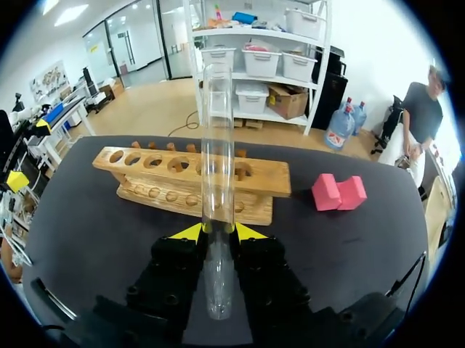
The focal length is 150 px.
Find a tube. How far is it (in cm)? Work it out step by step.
Pixel: (216, 110)
Edges: (202, 191), (233, 191)
Apparent size = 233 - 202 = 31 px
True size: about 2.0 cm
Distance from the camera = focal length * true size / apparent size = 150 * 2.0 / 31 = 9.7 cm
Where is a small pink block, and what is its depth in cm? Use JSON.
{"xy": [325, 191], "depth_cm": 17.5}
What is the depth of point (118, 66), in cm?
264.3
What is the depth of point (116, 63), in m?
2.490
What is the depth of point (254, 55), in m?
0.906
